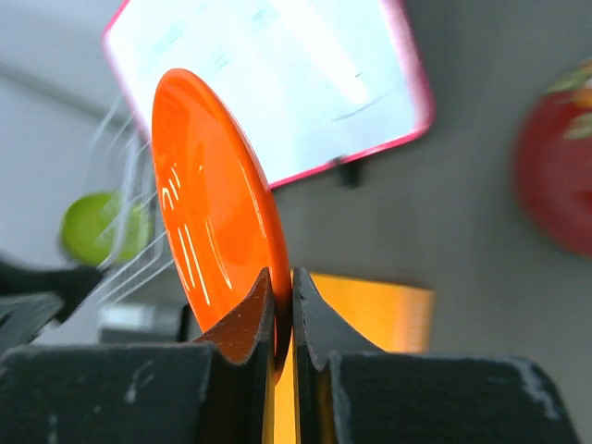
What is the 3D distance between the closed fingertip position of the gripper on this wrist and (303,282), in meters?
0.03

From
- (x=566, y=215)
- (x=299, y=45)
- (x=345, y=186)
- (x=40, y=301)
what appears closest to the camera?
(x=566, y=215)

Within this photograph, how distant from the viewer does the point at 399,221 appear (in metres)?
0.35

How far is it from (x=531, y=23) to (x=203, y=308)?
35.4cm

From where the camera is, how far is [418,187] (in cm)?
34.2

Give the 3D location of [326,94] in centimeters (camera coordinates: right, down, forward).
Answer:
(3.1, -12.8, 35.6)

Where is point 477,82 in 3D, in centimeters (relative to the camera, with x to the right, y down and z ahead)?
(16.6, -13.0, 32.7)

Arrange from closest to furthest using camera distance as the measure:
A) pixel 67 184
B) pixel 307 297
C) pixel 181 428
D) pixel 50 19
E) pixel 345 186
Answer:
1. pixel 181 428
2. pixel 307 297
3. pixel 345 186
4. pixel 50 19
5. pixel 67 184

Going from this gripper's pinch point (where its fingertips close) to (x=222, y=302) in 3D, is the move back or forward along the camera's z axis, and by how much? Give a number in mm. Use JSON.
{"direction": "forward", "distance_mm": 64}

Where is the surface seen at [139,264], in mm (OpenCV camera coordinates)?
(-307, 76, 707)

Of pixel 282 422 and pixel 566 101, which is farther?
pixel 282 422

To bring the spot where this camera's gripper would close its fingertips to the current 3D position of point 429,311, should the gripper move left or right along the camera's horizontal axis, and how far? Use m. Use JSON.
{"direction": "right", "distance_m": 0.117}

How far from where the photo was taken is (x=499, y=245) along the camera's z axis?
281 mm

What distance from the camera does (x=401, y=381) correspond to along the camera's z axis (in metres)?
0.03

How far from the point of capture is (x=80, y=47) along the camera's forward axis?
2.119 ft

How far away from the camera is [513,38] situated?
1.032 ft

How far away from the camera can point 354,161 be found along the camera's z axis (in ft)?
1.28

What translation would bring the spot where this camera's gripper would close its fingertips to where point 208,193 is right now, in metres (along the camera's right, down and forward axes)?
(-0.045, -0.038, 0.055)

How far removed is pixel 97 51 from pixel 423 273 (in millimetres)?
683

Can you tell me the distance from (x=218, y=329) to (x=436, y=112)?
0.34 metres

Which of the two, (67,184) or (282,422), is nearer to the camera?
(282,422)

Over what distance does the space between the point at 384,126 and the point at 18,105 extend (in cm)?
79.5

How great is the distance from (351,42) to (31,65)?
2.319 feet

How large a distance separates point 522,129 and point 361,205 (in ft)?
0.52

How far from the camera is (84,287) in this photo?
36.7cm

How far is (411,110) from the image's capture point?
314mm

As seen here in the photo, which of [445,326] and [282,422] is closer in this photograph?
[445,326]
